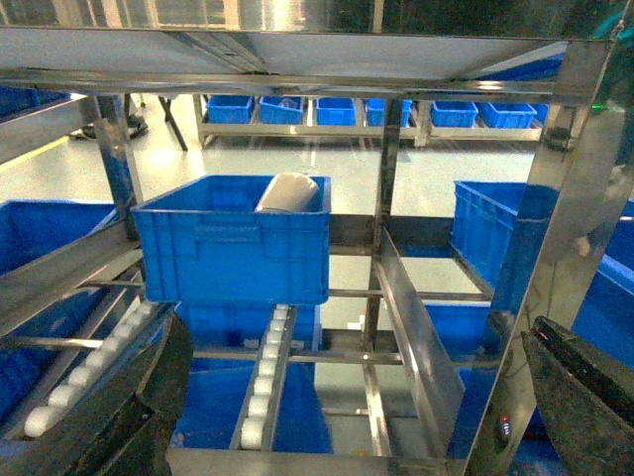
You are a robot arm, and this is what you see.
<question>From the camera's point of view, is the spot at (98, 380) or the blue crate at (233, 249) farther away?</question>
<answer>blue crate at (233, 249)</answer>
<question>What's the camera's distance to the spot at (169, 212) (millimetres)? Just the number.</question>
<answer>613</answer>
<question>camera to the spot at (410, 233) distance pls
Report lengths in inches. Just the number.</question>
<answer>40.5</answer>
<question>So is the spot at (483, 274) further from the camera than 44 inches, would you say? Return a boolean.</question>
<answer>false</answer>
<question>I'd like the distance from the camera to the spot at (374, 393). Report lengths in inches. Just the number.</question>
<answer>42.4</answer>
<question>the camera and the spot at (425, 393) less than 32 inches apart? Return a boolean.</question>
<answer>true</answer>
